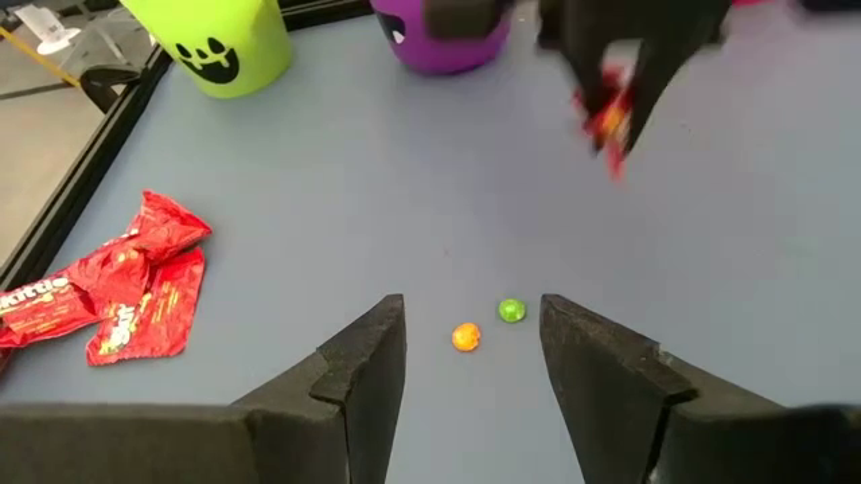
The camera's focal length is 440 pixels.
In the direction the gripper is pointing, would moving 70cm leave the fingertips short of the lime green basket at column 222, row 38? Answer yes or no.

no

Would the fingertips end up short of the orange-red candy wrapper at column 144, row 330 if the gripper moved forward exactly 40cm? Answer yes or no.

no

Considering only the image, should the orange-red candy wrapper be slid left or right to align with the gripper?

right

